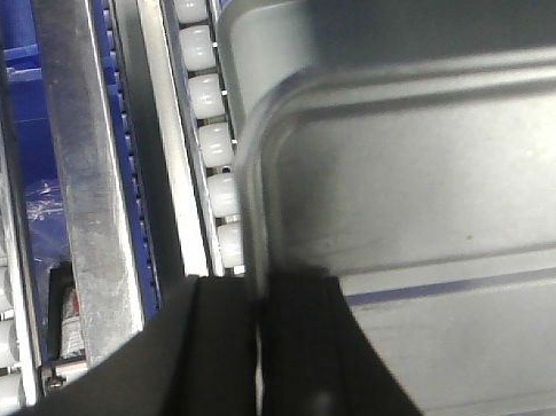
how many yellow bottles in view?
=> There are no yellow bottles in view.
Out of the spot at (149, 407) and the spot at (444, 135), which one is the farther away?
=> the spot at (444, 135)
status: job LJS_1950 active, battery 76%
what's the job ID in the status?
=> LJS_1950
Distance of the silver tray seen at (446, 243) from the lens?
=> approximately 132 millimetres
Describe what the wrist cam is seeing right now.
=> The view looks down at grey trays or bins with rounded rims, one of them close to the camera. To the left are metal rails with a row of white rollers, and some blue material shows behind them. Dark, blurry gripper fingers are at the bottom of the frame.
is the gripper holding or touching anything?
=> Possibly touching the grey tray's rim
